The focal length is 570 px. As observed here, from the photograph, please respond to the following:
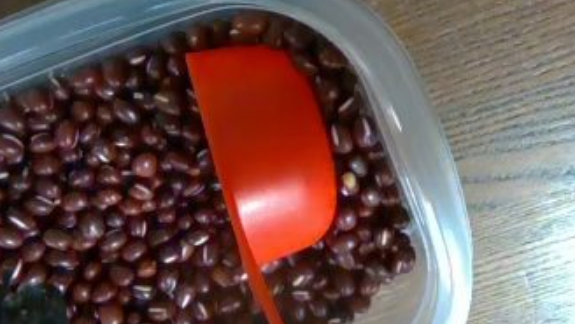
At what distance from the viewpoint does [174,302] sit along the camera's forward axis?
170 millimetres

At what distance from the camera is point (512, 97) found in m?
0.187

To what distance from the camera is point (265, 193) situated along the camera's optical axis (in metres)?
0.144

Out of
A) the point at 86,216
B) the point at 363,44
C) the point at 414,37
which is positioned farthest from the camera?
the point at 414,37

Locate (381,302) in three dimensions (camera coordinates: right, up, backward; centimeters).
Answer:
(2.6, -3.9, -16.0)

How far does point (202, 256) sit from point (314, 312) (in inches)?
1.41

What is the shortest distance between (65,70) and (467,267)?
111mm

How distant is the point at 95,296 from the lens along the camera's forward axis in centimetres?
16.6

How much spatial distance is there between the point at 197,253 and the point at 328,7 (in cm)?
8.6

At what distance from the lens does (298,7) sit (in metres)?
0.116

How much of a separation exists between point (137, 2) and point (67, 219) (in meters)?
0.075

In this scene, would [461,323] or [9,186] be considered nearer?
[461,323]

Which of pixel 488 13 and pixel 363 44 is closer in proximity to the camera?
pixel 363 44

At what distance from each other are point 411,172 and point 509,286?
11.3 centimetres

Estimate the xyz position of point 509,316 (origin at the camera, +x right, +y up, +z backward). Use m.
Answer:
(0.085, -0.059, -0.214)

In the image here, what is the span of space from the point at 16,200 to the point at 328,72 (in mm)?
91

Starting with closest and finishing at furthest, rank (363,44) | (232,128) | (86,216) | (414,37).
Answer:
(363,44) → (232,128) → (86,216) → (414,37)

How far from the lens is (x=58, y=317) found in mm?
97

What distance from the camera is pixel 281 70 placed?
0.144 m

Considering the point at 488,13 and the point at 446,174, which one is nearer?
the point at 446,174

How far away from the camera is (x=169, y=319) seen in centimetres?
17.1

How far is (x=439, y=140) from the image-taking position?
0.404 ft

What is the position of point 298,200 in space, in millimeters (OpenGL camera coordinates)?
(3, -9, -145)
